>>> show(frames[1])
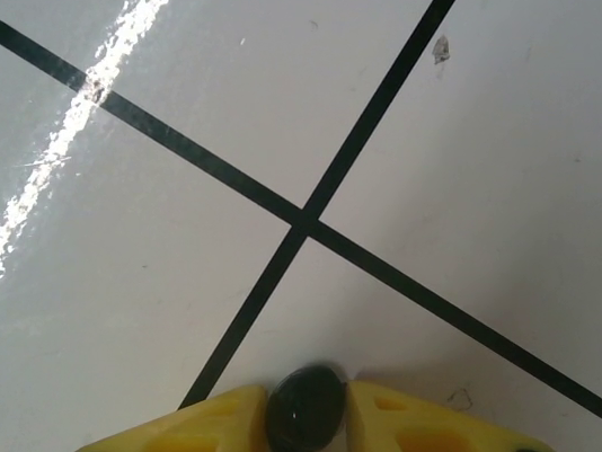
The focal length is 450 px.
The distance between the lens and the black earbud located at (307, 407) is 88mm.
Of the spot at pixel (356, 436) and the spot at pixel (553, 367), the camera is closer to the spot at pixel (356, 436).
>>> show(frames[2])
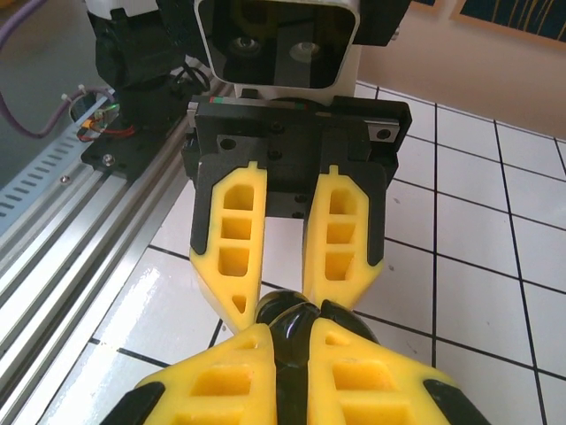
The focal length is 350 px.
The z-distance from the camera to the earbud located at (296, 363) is 84mm.
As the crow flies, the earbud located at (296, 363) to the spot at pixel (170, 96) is 424mm.
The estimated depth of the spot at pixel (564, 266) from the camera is 413mm.
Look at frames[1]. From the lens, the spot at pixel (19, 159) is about 87mm away.
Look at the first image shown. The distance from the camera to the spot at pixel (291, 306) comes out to 93mm.
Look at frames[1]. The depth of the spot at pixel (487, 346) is 97mm.
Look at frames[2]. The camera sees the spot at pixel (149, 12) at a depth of 333mm.
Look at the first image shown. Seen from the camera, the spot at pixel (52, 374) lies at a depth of 89mm.
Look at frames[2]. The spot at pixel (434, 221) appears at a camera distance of 427mm.
